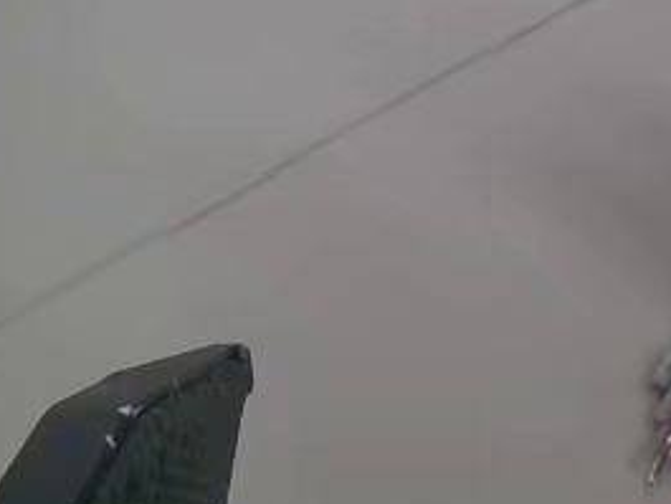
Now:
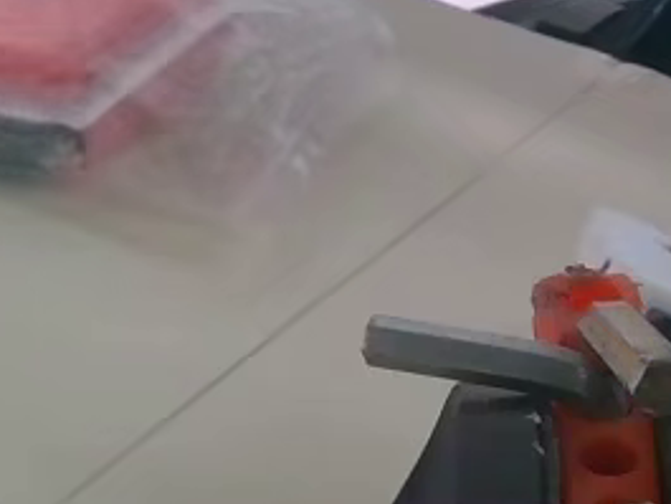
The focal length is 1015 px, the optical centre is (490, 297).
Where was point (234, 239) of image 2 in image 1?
out of view
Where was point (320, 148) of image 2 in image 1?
out of view
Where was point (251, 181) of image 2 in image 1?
out of view
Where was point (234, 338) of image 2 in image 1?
out of view
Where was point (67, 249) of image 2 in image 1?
out of view
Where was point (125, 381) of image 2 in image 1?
out of view
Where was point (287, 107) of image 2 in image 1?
out of view
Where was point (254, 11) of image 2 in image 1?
out of view
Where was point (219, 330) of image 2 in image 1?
out of view
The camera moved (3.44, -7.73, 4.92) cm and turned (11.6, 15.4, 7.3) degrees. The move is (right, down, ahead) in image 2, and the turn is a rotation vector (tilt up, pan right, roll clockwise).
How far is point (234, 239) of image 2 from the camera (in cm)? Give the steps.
In image 1: out of view, so can't triangulate
Depth by eye ~ 45.2 cm
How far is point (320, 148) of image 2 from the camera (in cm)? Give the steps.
In image 1: out of view, so can't triangulate
Depth by eye ~ 53.8 cm
